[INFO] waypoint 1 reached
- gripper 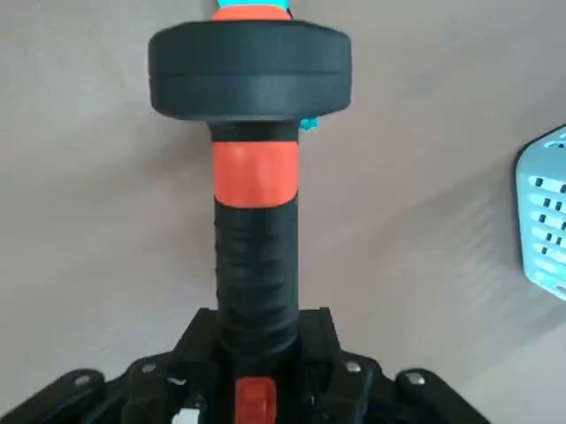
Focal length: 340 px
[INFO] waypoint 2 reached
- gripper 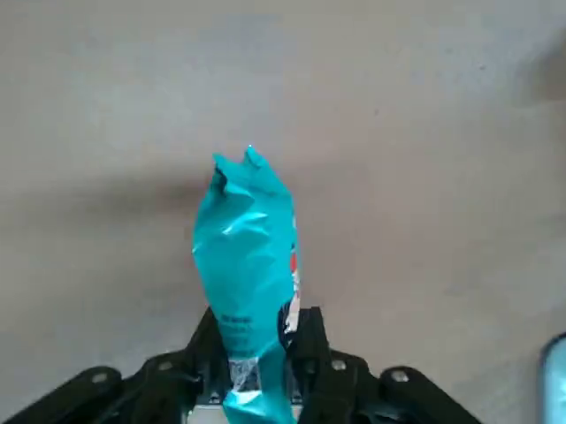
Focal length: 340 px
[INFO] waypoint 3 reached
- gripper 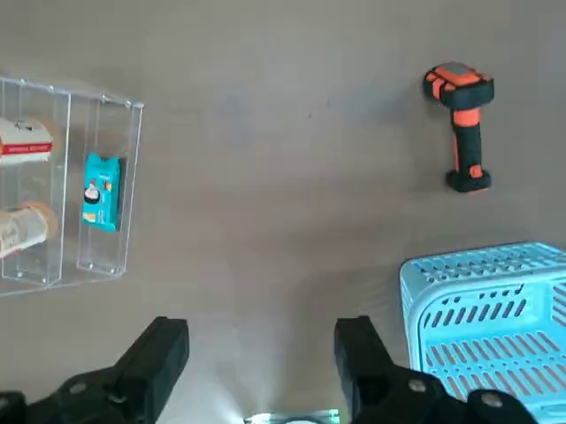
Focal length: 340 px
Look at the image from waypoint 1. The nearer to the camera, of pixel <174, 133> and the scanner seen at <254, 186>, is the scanner seen at <254, 186>.
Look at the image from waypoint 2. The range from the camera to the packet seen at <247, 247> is 0.10 metres.
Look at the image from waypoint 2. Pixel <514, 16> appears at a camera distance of 0.26 metres.
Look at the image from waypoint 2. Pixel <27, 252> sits 0.19 metres from the camera.
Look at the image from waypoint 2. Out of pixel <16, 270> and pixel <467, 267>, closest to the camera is pixel <16, 270>.
